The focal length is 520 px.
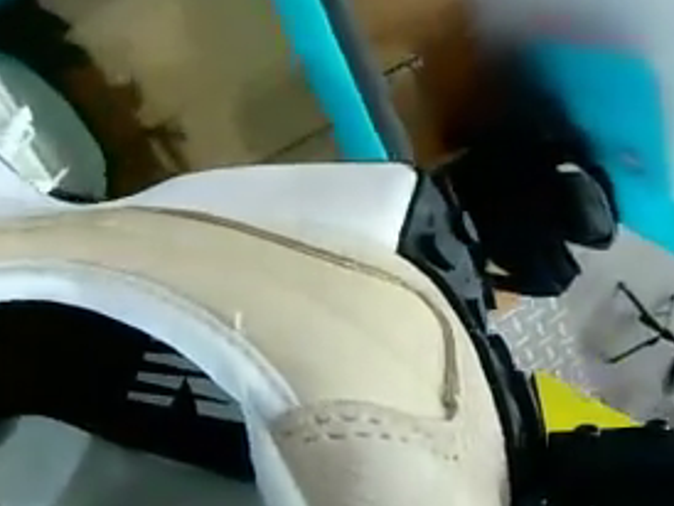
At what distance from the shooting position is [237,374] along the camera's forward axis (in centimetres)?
7.3

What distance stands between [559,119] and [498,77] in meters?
0.215

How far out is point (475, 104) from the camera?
117.9cm

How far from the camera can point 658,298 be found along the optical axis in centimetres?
172.2

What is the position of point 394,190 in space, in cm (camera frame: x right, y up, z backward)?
(1.3, 1.4, -11.9)

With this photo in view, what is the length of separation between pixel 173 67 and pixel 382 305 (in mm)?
326

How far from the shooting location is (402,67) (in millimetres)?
1114

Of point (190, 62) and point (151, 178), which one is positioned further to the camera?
point (151, 178)

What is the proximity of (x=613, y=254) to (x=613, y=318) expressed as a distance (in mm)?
287

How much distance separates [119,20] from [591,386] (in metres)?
2.019

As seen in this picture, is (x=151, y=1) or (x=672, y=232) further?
(x=672, y=232)

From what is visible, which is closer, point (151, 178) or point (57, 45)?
point (57, 45)

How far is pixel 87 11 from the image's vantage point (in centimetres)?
31.8

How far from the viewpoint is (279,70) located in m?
0.368

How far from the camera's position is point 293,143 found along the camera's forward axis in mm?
397

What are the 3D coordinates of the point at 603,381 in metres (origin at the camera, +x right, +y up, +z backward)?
(1.035, -0.553, -1.843)

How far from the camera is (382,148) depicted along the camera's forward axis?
0.278 metres

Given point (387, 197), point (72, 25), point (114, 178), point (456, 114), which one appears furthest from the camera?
point (456, 114)

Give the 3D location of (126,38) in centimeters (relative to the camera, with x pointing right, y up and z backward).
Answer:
(-16.3, 14.5, -33.3)

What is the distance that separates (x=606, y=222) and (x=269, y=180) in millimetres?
1039

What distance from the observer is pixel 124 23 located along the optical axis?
0.329 m

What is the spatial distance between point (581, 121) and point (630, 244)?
89.0cm

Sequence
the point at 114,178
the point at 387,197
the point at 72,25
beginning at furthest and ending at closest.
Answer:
the point at 114,178 → the point at 72,25 → the point at 387,197
